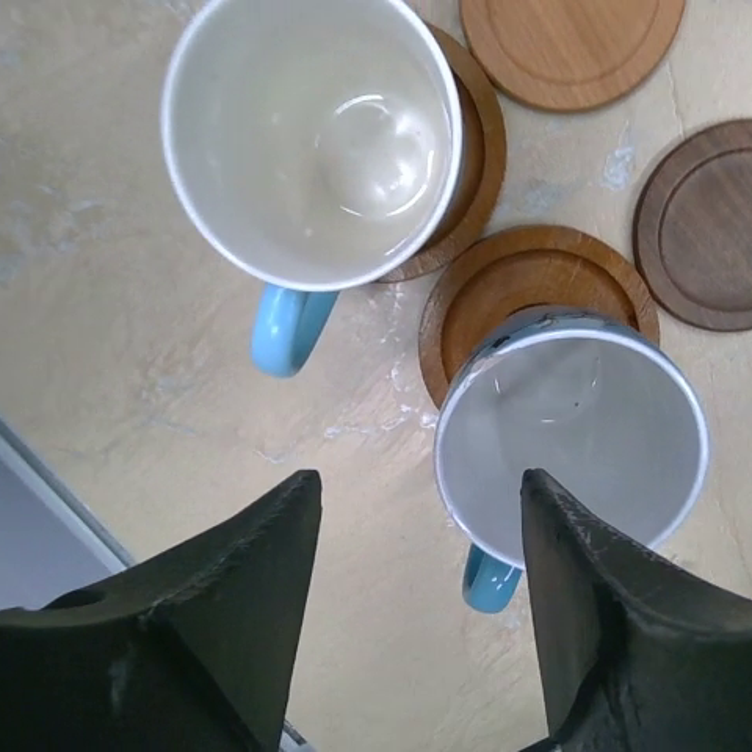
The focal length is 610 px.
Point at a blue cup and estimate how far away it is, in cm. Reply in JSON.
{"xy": [566, 392], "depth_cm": 28.1}
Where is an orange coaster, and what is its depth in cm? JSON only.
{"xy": [483, 168], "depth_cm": 26.0}
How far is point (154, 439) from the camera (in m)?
0.32
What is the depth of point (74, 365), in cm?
30.9
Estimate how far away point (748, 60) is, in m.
0.25
